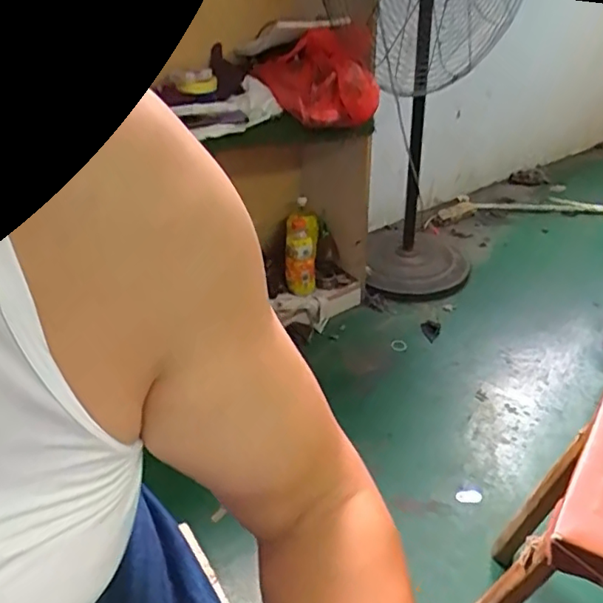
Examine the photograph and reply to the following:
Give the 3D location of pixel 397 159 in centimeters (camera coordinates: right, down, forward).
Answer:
(31.1, -45.6, 190.2)

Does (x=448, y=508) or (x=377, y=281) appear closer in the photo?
(x=448, y=508)

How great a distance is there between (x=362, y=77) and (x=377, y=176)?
2.137 ft

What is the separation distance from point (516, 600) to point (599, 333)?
1242mm

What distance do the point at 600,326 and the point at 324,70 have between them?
1118mm

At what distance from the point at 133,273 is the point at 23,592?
135 mm

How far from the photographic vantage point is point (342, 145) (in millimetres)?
1617

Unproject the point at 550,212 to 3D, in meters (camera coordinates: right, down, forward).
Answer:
(1.073, -0.384, 2.544)

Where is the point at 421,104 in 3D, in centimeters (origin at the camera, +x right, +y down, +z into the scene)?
(35.8, -58.8, 176.0)

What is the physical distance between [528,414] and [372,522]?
119.4 centimetres

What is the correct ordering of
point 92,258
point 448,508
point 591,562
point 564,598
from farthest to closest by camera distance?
1. point 448,508
2. point 564,598
3. point 591,562
4. point 92,258

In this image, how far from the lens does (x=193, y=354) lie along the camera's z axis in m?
0.262

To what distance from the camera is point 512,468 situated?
1.289 m

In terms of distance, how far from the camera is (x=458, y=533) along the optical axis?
1.152 metres

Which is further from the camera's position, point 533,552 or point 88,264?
point 533,552

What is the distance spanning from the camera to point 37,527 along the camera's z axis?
235mm

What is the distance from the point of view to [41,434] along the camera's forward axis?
224 mm

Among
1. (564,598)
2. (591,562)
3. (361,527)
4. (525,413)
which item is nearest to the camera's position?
(361,527)

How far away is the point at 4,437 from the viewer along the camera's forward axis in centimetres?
21.7

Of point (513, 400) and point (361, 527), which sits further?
point (513, 400)

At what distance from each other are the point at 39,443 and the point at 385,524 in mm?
222

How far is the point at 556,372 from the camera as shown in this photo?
157.2 centimetres

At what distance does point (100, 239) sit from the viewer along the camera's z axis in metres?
0.225
